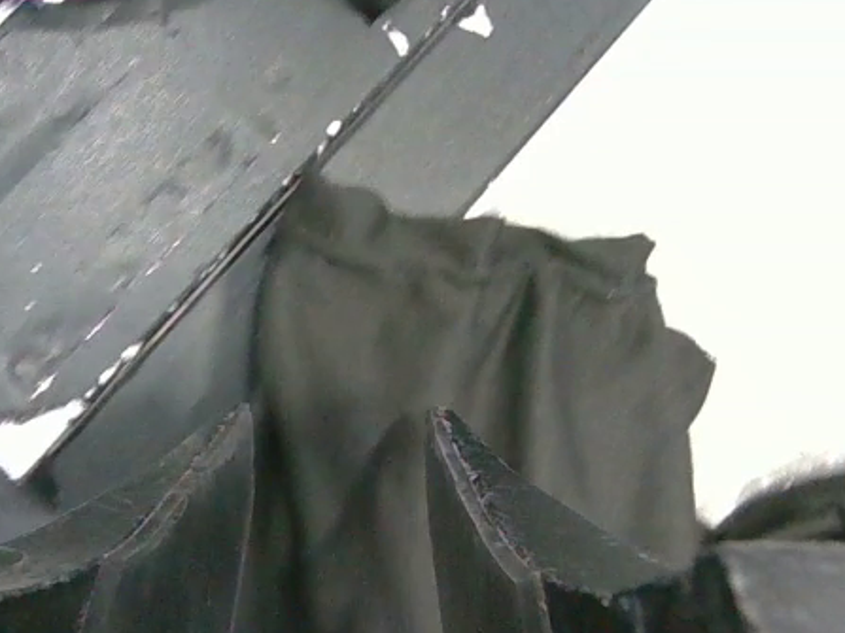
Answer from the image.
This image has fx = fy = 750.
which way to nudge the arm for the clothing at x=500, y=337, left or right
right
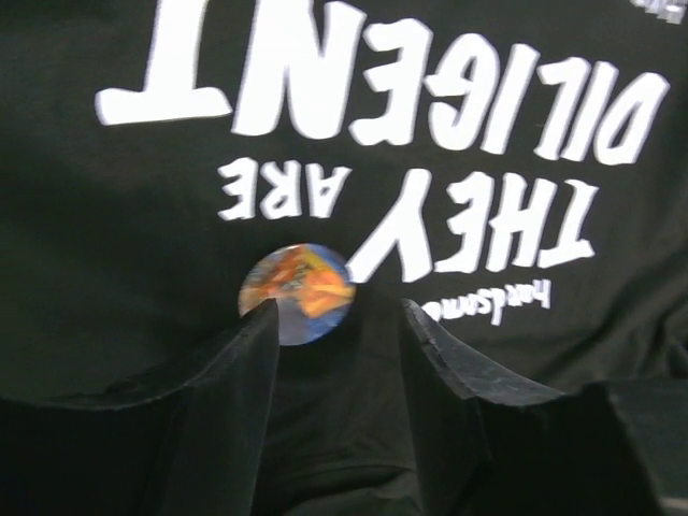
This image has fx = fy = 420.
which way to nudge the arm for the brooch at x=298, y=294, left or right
left
